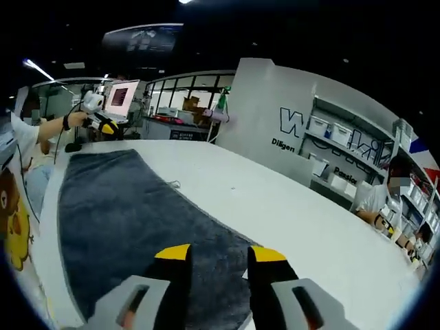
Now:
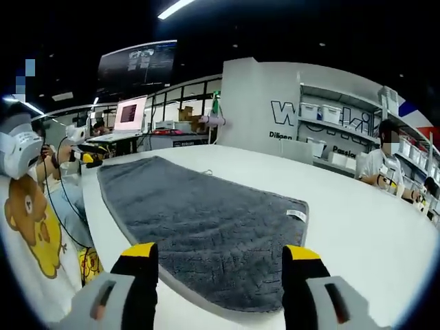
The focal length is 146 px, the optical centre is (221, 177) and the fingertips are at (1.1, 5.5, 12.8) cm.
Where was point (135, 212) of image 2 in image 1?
[74, 228]
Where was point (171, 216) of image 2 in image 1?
[105, 245]
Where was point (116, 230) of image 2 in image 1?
[55, 249]
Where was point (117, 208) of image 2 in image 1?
[61, 219]
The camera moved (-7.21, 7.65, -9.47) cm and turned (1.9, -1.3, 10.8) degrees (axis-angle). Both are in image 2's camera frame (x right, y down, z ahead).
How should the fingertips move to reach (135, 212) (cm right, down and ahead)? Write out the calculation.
Same point in image 1: (74, 228)
Lens distortion: too large to triangulate
Depth by eye ≈ 25.0 cm
Right of the camera ≈ -17.3 cm
Down from the camera ≈ 7.0 cm
From the fingertips = (right, down, depth) − fingertips = (-17.3, 7.0, 25.0) − (1.1, 5.5, 12.8) = (-18.4, 1.5, 12.2) cm
Would the fingertips close on that exact spot? no
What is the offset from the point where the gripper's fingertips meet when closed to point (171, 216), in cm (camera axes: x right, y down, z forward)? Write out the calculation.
Same point in image 1: (105, 245)
Lens distortion: too large to triangulate
Depth by eye ≈ 25.5 cm
Right of the camera ≈ -9.3 cm
Down from the camera ≈ 7.4 cm
From the fingertips = (right, down, depth) − fingertips = (-9.3, 7.4, 25.5) − (1.1, 5.5, 12.8) = (-10.4, 1.9, 12.7) cm
Would the fingertips close on that exact spot? no
